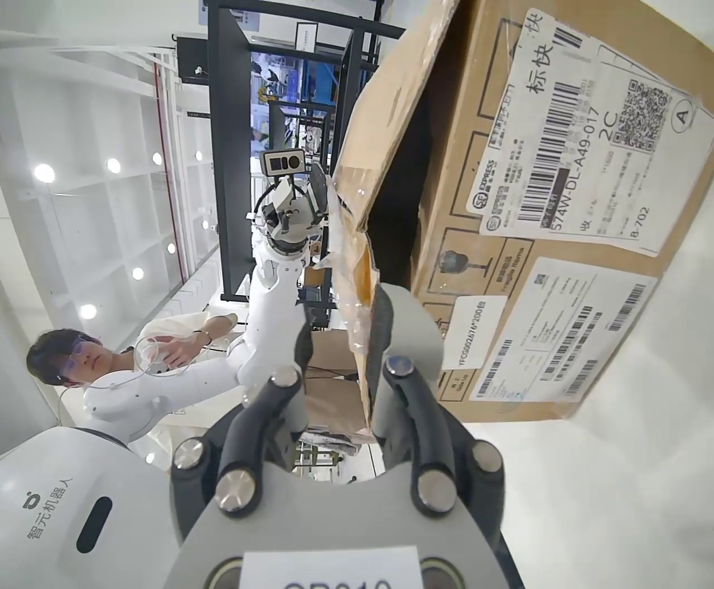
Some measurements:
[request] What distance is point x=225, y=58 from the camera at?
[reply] 653 mm
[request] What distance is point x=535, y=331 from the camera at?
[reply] 154 mm
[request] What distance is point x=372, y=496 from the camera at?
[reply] 58 mm
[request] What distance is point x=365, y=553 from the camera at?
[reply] 51 mm
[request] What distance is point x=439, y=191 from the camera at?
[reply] 114 mm
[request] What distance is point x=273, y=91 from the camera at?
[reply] 2965 mm
